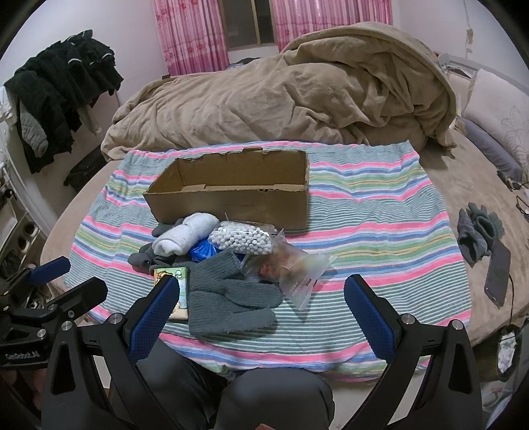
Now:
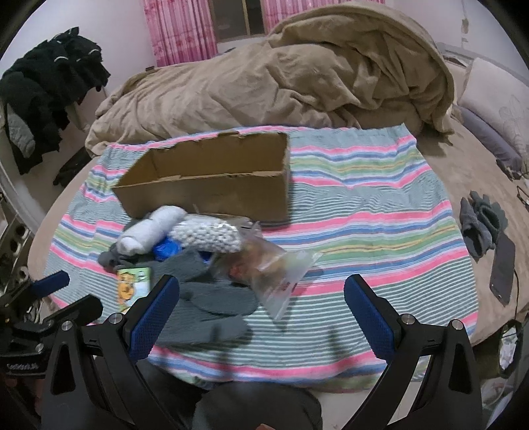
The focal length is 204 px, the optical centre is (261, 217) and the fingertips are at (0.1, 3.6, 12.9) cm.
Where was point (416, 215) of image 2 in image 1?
[416, 225]
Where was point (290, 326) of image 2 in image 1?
[309, 317]
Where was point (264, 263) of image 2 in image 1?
[290, 263]
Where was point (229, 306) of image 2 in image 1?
[258, 300]
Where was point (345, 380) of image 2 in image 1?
[356, 366]
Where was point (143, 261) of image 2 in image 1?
[180, 261]
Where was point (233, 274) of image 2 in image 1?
[264, 272]
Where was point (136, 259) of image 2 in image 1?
[172, 260]
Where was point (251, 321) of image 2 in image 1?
[277, 312]
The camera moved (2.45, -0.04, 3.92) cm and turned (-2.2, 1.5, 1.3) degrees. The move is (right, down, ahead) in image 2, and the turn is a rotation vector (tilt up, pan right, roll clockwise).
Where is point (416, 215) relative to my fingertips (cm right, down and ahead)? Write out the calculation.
Same point in image 1: (416, 225)
Lens distortion: too large to triangulate
Depth by eye ≈ 23.8 cm
Right of the camera ≈ 23.0 cm
Down from the camera ≈ -0.3 cm
From the fingertips = (right, down, depth) - fingertips = (23.0, -0.3, 23.8) - (0.1, 3.6, 12.9) = (22.9, -3.9, 10.9) cm
Between the fingers? no
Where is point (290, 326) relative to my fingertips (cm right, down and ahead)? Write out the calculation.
Same point in image 1: (309, 317)
Lens distortion: large, but it has little effect on this depth
With the camera's turn undone = (309, 317) rotated by (2.2, -1.5, -1.3) degrees = (305, 306)
Disparity in y = 306 - 326 = -20 px
Pixels from centre = 306 - 217 = 89 px
Depth = (focal length × move down - pixels from centre × move ahead) / disparity = (204 × (-0.04) - 89 × 3.92) / (-20) = (-8.16 - 348.88) / (-20) = -357.04 / (-20) = 17.9 cm
Right of the camera ≈ 2.8 cm
Down from the camera ≈ 10.7 cm
From the fingertips = (right, down, depth) - fingertips = (2.8, 10.7, 17.9) - (0.1, 3.6, 12.9) = (2.7, 7.1, 5.0) cm
Between the fingers? no
